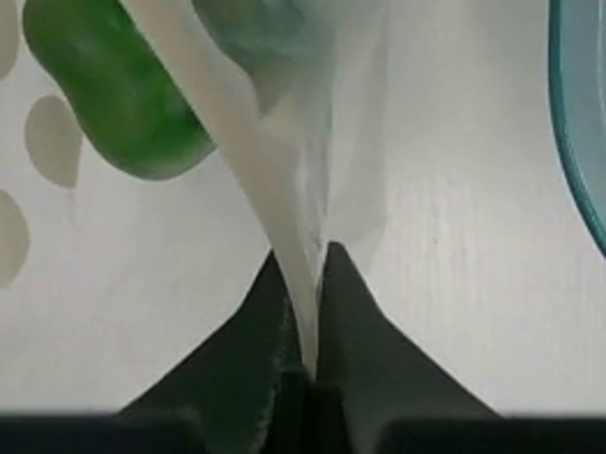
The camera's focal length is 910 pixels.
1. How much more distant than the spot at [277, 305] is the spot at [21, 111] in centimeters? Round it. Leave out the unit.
24
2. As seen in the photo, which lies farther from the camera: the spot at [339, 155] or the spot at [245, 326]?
spot at [339, 155]
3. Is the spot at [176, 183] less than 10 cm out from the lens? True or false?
false
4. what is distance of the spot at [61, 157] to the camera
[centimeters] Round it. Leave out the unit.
35
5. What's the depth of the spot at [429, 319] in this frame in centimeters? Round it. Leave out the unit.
32
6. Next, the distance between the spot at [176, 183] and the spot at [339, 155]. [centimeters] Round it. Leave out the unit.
7
